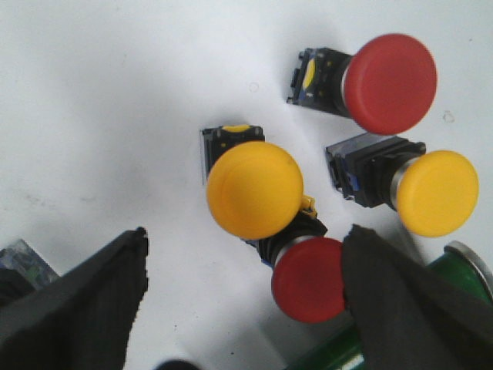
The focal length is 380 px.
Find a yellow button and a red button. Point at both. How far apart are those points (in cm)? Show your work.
Yellow button: pixel (439, 186), depth ≈ 16.1 cm
Red button: pixel (390, 76), depth ≈ 14.4 cm
Difference across the image ≈ 5.0 cm
Depth difference = 16.1 − 14.4 = 1.7 cm
Straight-line distance = √(difference across the image² + depth difference²) = √(5.0² + 1.7²) = 5.3 cm
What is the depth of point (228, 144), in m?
0.175
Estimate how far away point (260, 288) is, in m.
0.239
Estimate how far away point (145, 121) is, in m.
0.202
